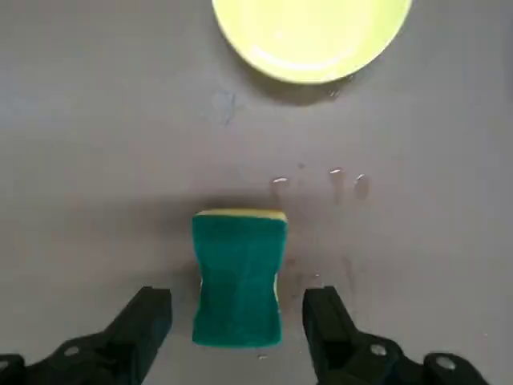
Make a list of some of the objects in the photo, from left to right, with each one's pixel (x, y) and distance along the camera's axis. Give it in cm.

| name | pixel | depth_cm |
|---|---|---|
| green sponge | [240, 252] | 21.9 |
| yellow bowl | [294, 41] | 22.0 |

